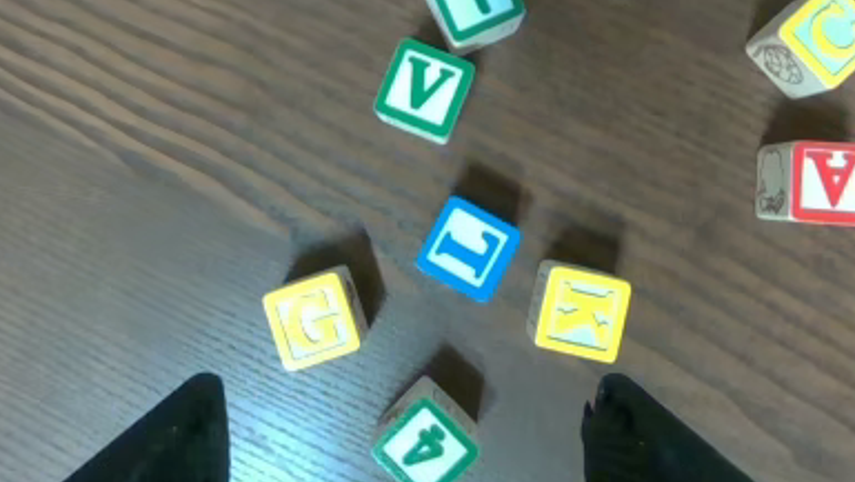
- If y increases upward from the bottom of the image, is the y of the yellow block at pixel (314,323) minus the y of the green cube at pixel (427,83) positive or negative?
- Negative.
- If someone behind the camera can't find the yellow block at pixel (314,323), should I say check to the right or left of the blue cube at pixel (471,245)?
- Left.
- If this photo were mirrored horizontally, which would appear on the left, the yellow block at pixel (314,323) or the blue cube at pixel (471,245)?
- The blue cube.
